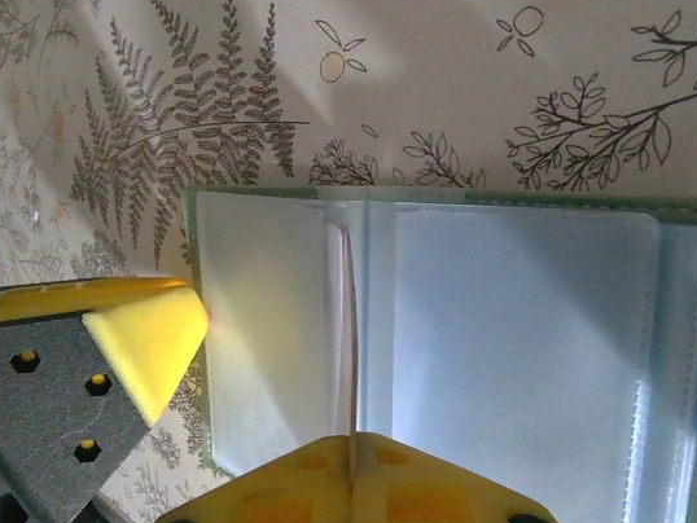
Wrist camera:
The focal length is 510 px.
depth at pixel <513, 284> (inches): 4.4
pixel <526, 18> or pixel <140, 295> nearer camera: pixel <526, 18>
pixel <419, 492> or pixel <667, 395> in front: pixel <419, 492>
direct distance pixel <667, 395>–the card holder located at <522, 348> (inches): 1.1
